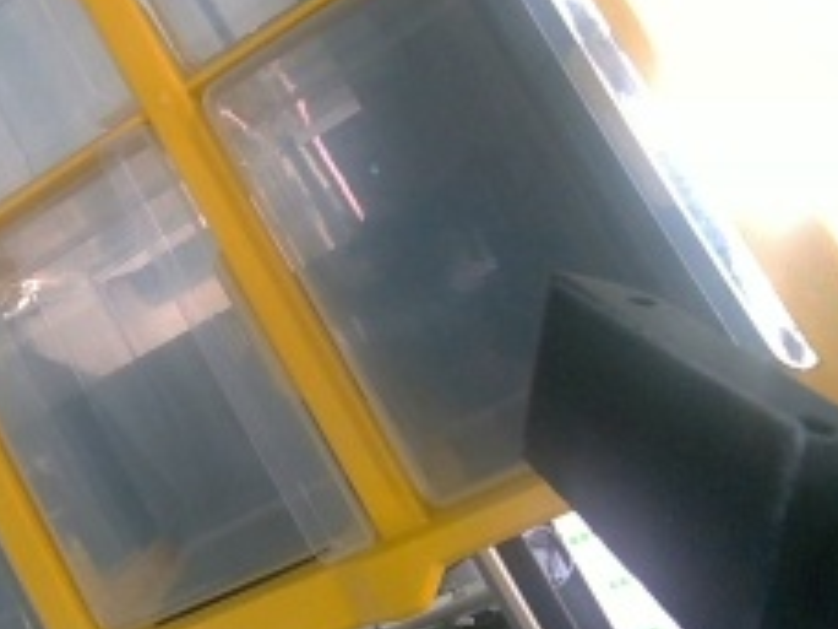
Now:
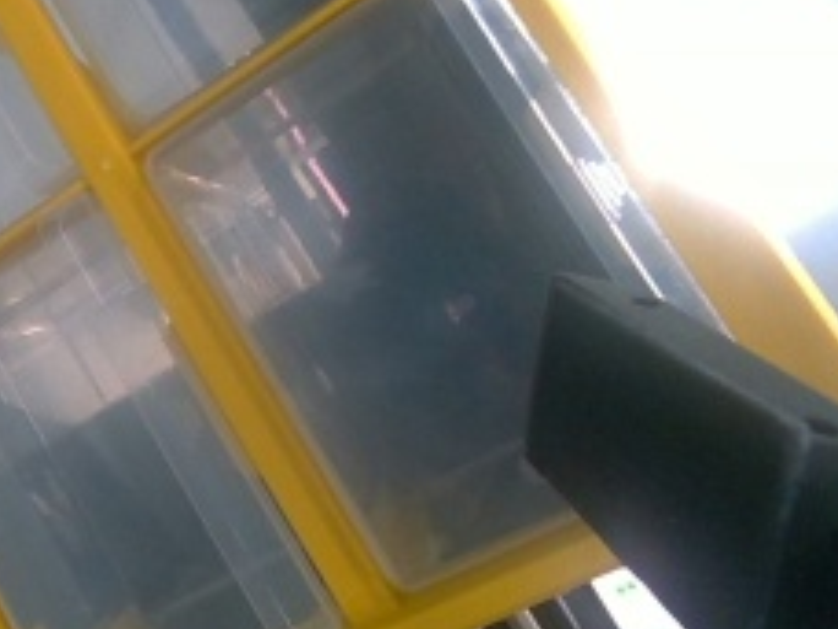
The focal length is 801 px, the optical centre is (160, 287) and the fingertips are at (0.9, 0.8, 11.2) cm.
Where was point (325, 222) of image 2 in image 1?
[371, 164]
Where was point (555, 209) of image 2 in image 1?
[601, 159]
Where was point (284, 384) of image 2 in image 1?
[330, 318]
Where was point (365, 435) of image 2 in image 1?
[405, 367]
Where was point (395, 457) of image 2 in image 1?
[433, 393]
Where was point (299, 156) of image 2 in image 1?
[348, 100]
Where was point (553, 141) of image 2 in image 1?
[598, 81]
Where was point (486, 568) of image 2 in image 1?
[516, 482]
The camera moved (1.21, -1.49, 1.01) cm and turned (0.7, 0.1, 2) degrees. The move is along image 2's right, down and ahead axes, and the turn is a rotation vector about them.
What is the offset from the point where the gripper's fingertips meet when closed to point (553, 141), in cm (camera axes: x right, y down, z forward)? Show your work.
Same point in image 1: (598, 81)
Lens distortion: small
Corrected for the turn = (598, 81) rotated by (-0.7, -0.1, -2) degrees = (588, 77)
Shift in y = 77 - 141 = -64 px
Pixels from centre = 77 - 287 = -210 px
Depth = (focal length * move down - pixels from centre * move ahead) / shift = (801 * (-1.49) - (-210) * 1.01) / (-64) = (-1193.49 - (-212.1)) / (-64) = -981.39 / (-64) = 15.3 cm
Right of the camera = (x - centre x) * depth / focal length = (553 - 160) * 15.3 / 801 = 7.5 cm
Down from the camera = (y - centre y) * depth / focal length = (141 - 287) * 15.3 / 801 = -2.8 cm
Offset = (right, down, depth) - fingertips = (7.5, -2.8, 15.3) - (0.9, 0.8, 11.2) = (6.6, -3.6, 4.1) cm
Between the fingers? no
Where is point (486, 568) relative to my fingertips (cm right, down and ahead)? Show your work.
Same point in image 1: (516, 482)
Lens distortion: small
Corrected for the turn = (516, 482) rotated by (-0.7, -0.1, -2) degrees = (522, 480)
Shift in y = 480 - 568 = -88 px
Pixels from centre = 480 - 287 = 193 px
Depth = (focal length * move down - pixels from centre * move ahead) / shift = (801 * (-1.49) - 193 * 1.01) / (-88) = (-1193.49 - 194.93) / (-88) = -1388.42 / (-88) = 15.8 cm
Right of the camera = (x - centre x) * depth / focal length = (486 - 160) * 15.8 / 801 = 6.4 cm
Down from the camera = (y - centre y) * depth / focal length = (568 - 287) * 15.8 / 801 = 5.5 cm
Offset = (right, down, depth) - fingertips = (6.4, 5.5, 15.8) - (0.9, 0.8, 11.2) = (5.5, 4.7, 4.6) cm
Between the fingers? no
